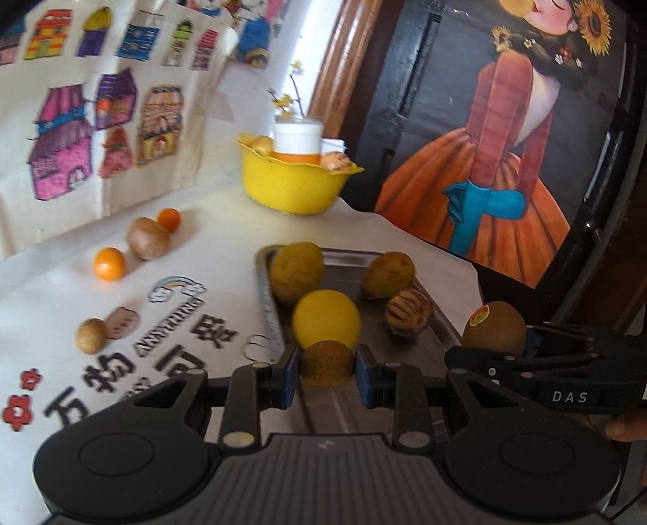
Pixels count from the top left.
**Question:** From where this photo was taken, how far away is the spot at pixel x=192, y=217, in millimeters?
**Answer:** About 396 mm from the camera.

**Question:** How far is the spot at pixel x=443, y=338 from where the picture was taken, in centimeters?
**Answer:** The camera is 31.3 cm from the spot at pixel x=443, y=338.

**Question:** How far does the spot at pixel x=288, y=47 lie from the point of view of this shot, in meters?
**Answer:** The spot at pixel x=288, y=47 sits about 0.455 m away.

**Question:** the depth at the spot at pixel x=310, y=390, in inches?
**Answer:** About 8.8 in from the camera.

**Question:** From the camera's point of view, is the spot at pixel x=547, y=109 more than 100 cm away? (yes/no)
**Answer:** no

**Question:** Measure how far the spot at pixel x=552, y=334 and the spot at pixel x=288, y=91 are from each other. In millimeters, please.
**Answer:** approx 566 mm

